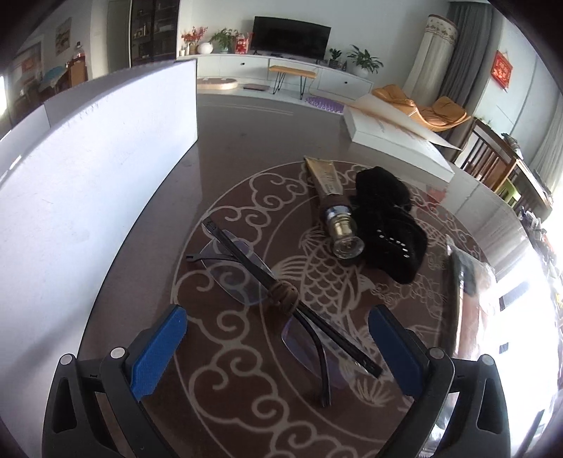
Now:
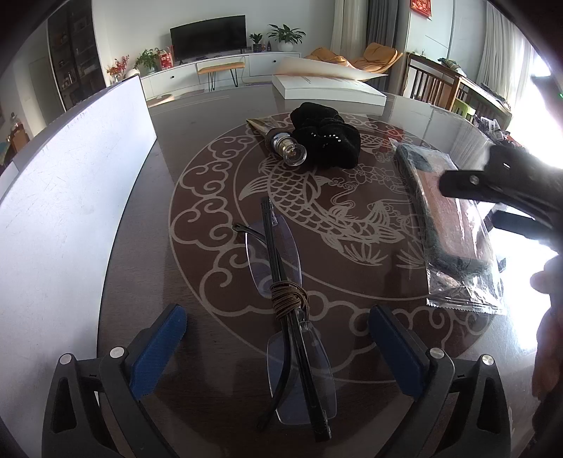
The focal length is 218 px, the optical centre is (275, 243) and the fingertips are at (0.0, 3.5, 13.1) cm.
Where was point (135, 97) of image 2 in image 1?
[184, 86]
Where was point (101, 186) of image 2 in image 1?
[103, 206]
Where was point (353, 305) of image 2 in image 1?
[337, 441]
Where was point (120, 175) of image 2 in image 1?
[134, 190]
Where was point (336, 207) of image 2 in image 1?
[368, 327]
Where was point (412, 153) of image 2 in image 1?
[464, 268]
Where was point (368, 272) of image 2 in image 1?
[368, 414]
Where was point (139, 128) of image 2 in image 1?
[178, 127]
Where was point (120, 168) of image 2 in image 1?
[136, 181]
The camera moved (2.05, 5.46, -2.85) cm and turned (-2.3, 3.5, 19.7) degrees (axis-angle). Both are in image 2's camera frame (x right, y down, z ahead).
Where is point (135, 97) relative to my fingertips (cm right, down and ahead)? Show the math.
Match in image 1: (184, 86)
Lens distortion: too large to triangulate
Estimated depth ≈ 16.3 cm
Right of the camera ≈ -15.7 cm
Down from the camera ≈ -16.4 cm
Offset = (right, down, depth) - fingertips = (-15.7, -16.4, 16.3) - (0.0, 3.5, 13.1) = (-15.7, -19.9, 3.2) cm
Between the fingers? no
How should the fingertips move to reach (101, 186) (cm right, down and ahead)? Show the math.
Match in image 1: (103, 206)
Lens distortion: too large to triangulate
Estimated depth ≈ 12.4 cm
Right of the camera ≈ -13.6 cm
Down from the camera ≈ -4.5 cm
Offset = (right, down, depth) - fingertips = (-13.6, -4.5, 12.4) - (0.0, 3.5, 13.1) = (-13.6, -8.0, -0.7) cm
Between the fingers? no
